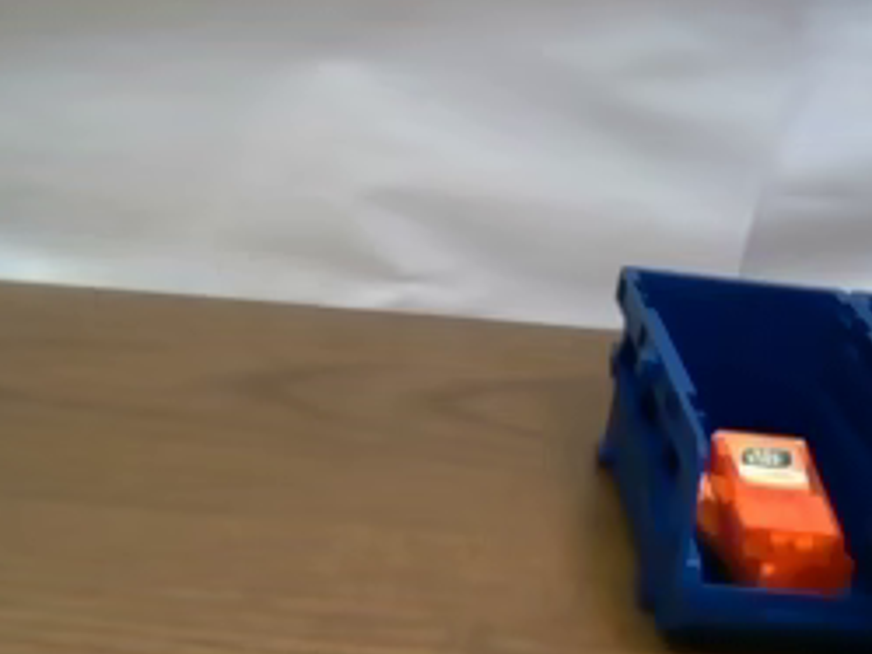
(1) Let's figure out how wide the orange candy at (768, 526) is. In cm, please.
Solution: about 4.7 centimetres
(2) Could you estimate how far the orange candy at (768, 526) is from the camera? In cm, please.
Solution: about 38.8 centimetres
